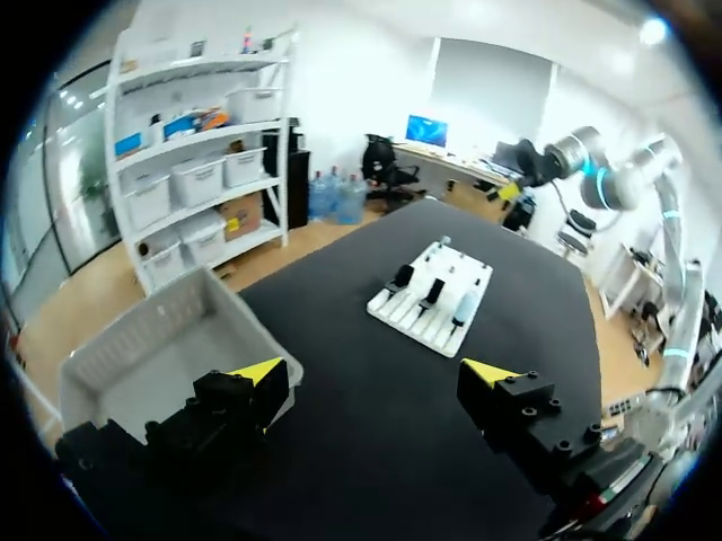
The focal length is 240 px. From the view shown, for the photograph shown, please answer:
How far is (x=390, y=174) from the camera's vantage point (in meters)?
2.23

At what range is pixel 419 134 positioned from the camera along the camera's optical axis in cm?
264.1

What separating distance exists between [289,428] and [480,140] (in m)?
3.16

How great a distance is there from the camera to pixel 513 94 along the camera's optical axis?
5.913ft

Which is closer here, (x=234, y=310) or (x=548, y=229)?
(x=234, y=310)

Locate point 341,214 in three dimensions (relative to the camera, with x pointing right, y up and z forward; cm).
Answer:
(-29.8, 57.8, 221.5)

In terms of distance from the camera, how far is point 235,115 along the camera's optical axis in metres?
1.04

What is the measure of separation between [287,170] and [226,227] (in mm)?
654

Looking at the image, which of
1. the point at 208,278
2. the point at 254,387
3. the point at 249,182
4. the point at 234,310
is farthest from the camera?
the point at 249,182

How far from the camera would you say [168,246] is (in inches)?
41.80

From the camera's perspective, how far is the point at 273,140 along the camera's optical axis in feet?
4.81

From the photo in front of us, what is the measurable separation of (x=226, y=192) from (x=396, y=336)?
1.43m

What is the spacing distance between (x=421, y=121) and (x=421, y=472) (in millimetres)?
3265

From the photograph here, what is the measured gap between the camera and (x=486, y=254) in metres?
0.59

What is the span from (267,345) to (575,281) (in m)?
0.83

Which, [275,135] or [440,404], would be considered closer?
[440,404]

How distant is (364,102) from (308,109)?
765 mm

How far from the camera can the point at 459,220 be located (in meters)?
0.75

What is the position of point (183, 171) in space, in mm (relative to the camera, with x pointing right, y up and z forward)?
(-1027, 561, 894)

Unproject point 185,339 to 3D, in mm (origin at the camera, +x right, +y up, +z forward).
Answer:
(-290, -101, 275)

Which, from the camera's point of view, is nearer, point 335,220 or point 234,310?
point 234,310

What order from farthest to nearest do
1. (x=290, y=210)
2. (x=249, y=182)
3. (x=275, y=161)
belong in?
(x=290, y=210), (x=275, y=161), (x=249, y=182)

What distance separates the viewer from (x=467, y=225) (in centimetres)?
72.8
